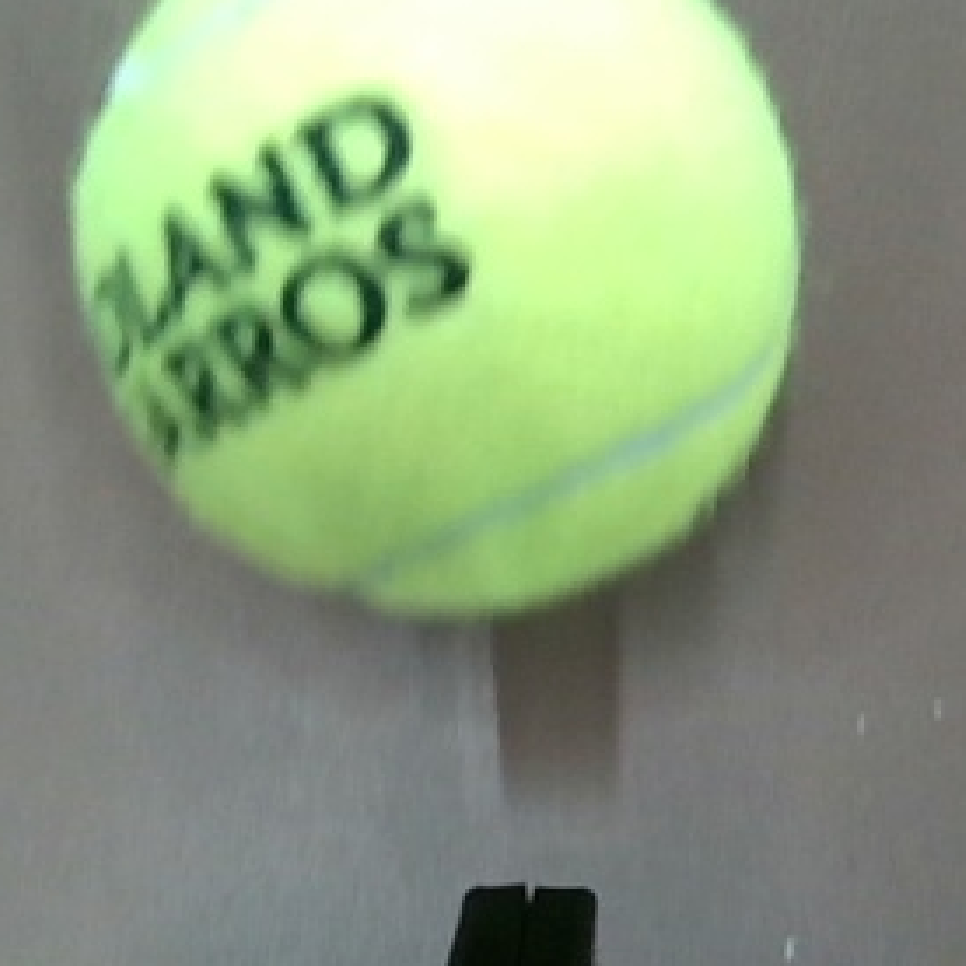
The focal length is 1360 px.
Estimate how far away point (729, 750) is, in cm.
18.2
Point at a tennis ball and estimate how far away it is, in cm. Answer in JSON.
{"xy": [432, 204], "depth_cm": 9.9}
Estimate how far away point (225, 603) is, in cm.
17.1
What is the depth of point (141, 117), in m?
0.108
